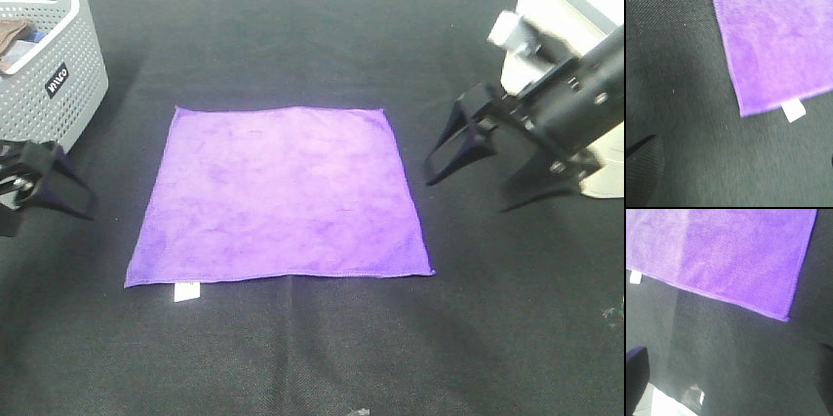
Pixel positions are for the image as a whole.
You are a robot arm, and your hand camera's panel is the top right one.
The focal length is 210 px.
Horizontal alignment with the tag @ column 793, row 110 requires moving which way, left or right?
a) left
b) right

b

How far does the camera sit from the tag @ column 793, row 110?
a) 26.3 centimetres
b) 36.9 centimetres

a

